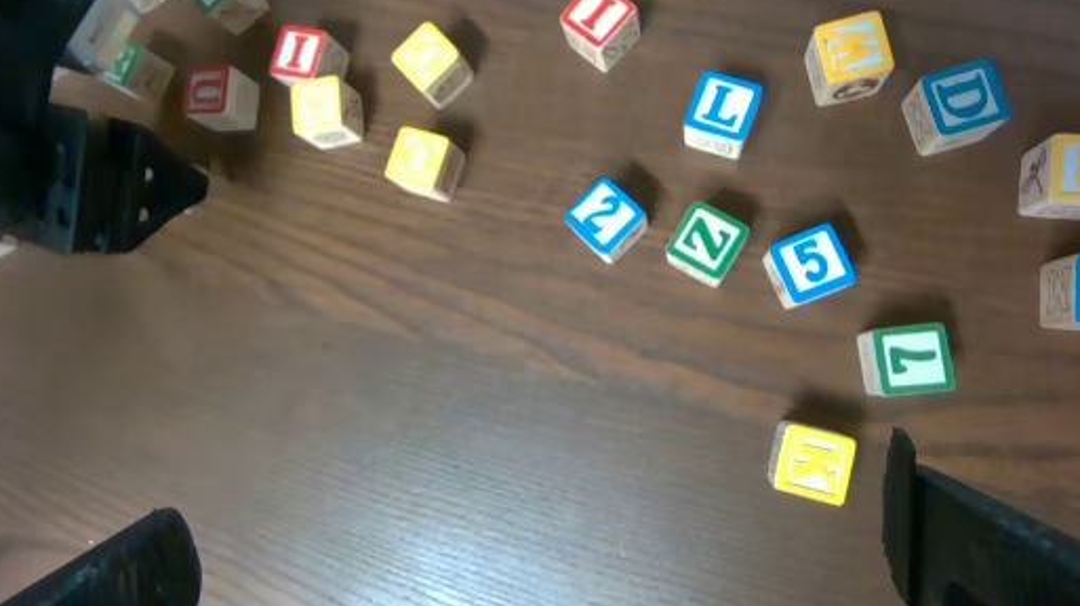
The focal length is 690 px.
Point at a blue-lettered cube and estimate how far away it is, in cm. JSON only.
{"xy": [956, 108], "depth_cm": 30.6}
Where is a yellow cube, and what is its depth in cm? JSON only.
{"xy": [811, 461], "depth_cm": 30.4}
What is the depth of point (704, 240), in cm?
32.6
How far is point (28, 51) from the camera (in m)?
0.297
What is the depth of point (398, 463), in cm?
38.2
